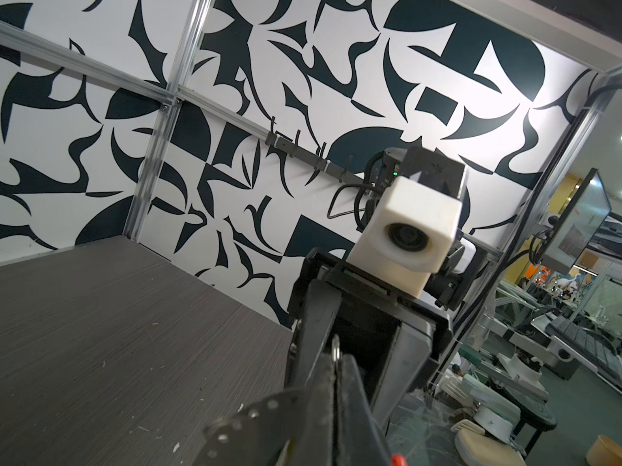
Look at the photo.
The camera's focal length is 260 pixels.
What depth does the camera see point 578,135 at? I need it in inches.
22.8 inches
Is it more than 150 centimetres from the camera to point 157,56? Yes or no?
no
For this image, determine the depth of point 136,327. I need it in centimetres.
59.2 centimetres
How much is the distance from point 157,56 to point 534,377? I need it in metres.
1.705 metres
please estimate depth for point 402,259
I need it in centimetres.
12.0 centimetres
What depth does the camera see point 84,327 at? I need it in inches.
21.5 inches
